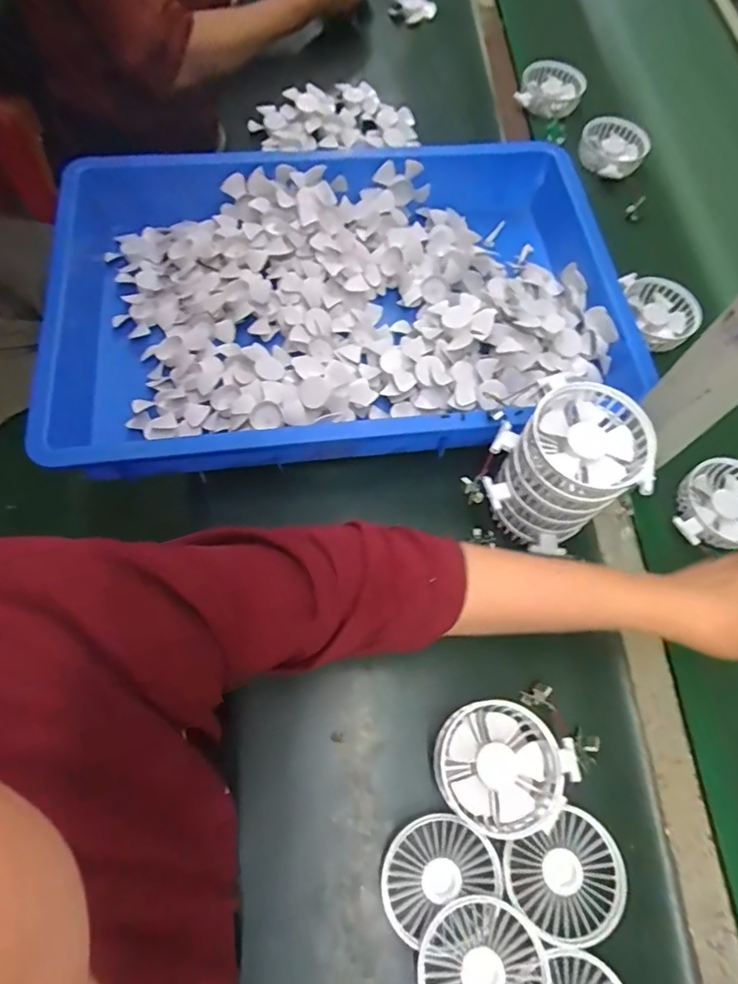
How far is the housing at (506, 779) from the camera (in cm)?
41.8
